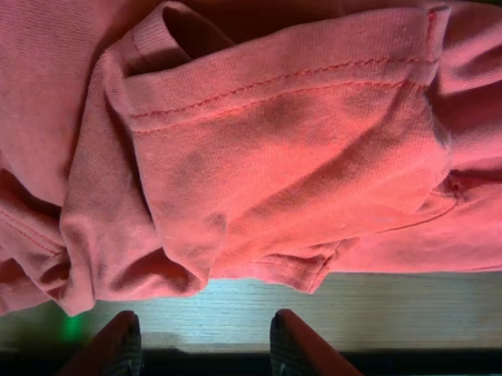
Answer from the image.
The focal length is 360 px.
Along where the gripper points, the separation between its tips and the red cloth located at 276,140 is 6 cm.
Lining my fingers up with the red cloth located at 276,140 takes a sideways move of 3 cm right.
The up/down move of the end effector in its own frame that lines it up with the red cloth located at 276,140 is 3 cm up.
